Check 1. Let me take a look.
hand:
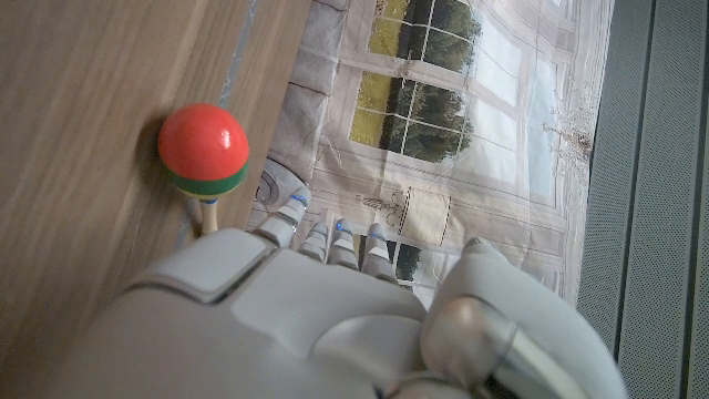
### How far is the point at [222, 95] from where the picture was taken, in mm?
245 mm.

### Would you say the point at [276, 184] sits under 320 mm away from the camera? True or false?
False.

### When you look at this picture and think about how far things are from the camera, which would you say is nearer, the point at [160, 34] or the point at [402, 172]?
The point at [160, 34].

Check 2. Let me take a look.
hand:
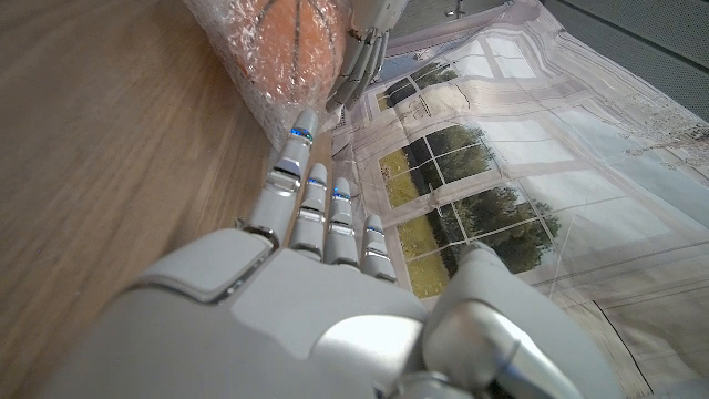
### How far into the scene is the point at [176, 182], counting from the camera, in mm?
171 mm.

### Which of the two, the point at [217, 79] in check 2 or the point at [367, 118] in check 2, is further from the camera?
The point at [367, 118] in check 2.

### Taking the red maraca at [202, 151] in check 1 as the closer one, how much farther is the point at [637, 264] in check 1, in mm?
926 mm.

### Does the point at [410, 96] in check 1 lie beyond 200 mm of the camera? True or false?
True.

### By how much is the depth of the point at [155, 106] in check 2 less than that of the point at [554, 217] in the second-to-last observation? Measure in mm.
459 mm.

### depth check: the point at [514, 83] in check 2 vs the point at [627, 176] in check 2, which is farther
The point at [514, 83] in check 2.

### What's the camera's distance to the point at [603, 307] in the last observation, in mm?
369 mm.

